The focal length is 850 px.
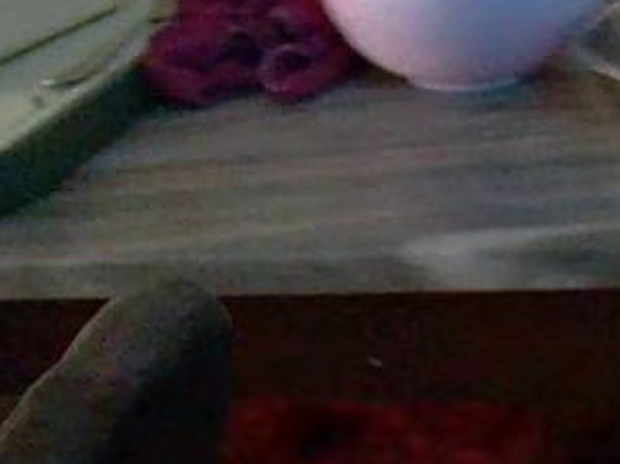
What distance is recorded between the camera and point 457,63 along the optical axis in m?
0.334

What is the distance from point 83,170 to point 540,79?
0.652ft

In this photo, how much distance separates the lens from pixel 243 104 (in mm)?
408

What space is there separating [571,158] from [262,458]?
366mm

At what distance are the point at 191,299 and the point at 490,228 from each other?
17.8 centimetres

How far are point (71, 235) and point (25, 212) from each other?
37mm

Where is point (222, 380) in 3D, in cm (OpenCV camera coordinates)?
(-0.9, 1.7, 9.6)

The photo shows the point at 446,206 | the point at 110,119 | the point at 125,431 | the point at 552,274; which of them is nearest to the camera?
the point at 125,431

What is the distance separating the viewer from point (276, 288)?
0.268 metres

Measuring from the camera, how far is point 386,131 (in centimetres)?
34.5

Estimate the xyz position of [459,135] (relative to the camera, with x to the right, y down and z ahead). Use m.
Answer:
(0.059, -0.038, 0.325)

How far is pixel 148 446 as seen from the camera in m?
0.075

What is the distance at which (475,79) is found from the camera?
34.3 centimetres

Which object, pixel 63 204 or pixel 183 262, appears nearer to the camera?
pixel 183 262

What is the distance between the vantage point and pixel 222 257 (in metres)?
0.280

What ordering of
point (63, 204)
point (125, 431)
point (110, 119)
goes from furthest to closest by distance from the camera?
point (110, 119)
point (63, 204)
point (125, 431)

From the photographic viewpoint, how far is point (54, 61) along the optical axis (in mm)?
453

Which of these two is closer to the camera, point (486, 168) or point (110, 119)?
point (486, 168)

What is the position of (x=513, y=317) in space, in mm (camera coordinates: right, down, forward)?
(62, 26, 246)

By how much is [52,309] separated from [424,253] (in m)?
0.130

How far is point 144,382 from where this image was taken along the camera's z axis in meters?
0.077

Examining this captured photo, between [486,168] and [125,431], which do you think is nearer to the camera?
[125,431]
